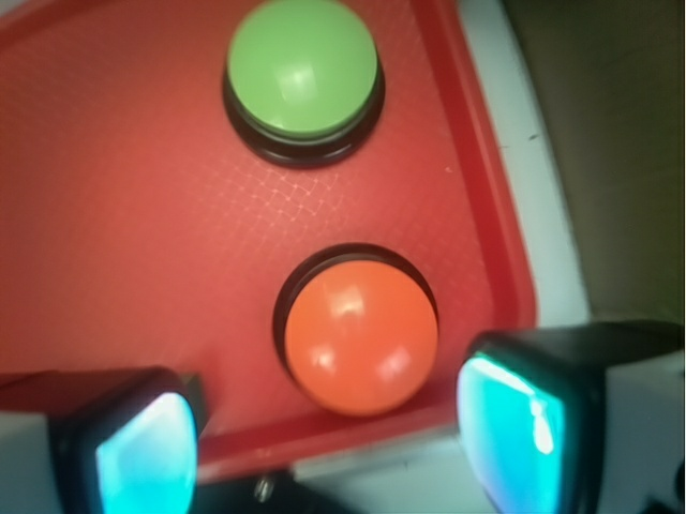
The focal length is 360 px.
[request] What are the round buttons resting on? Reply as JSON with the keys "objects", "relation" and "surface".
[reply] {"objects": "round buttons", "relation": "on", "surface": "red tray"}
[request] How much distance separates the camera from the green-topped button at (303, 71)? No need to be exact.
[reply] 161 mm.
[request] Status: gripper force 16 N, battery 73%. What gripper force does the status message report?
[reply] 16 N
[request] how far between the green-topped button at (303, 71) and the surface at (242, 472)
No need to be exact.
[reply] 203 mm.
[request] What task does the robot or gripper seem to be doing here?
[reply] It seems to be reaching toward a round push button, perhaps to press it or pick it up.
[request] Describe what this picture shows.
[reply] Two round buttons with dark bases, one green and one orange, sit on a red tray, with the gripper's two fingertips showing at the bottom of the view.
